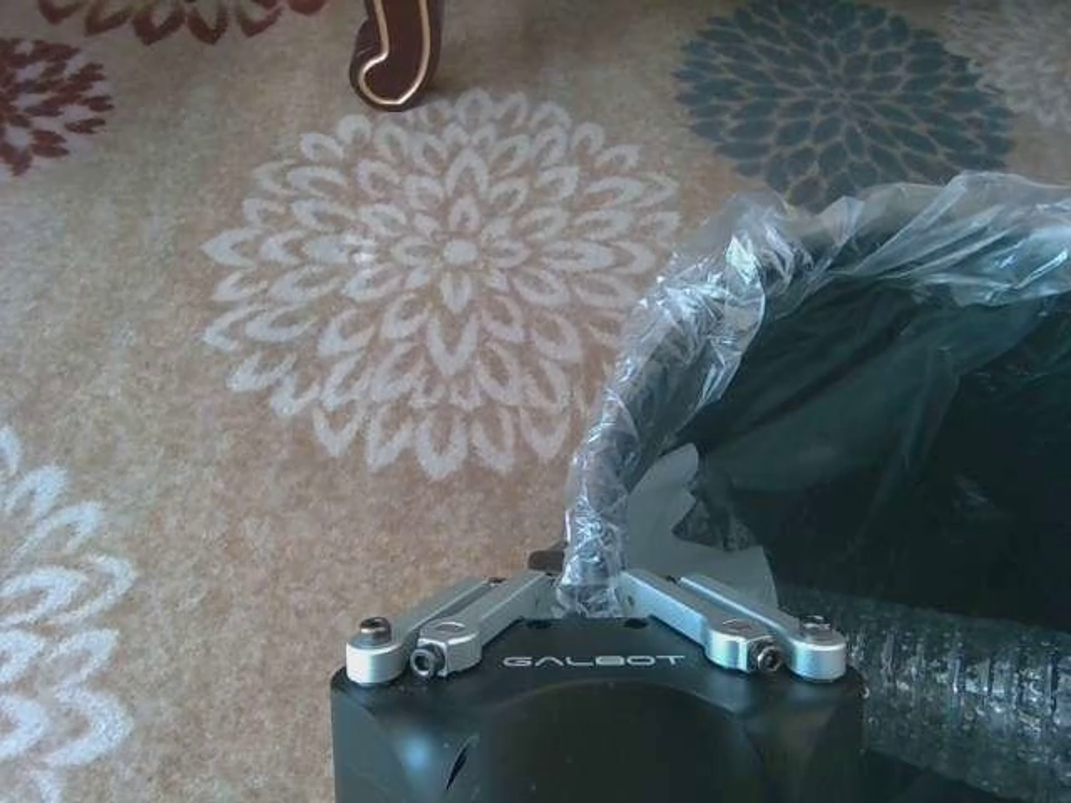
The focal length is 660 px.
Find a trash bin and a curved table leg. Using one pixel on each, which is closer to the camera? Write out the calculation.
Trash bin: pixel (860, 360), depth: about 20.9 cm
Curved table leg: pixel (395, 51), depth: about 63.2 cm
Compare the depths: 20.9 < 63.2
Closer: trash bin
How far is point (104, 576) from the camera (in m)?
0.458
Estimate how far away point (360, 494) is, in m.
0.495
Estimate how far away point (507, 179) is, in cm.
64.9
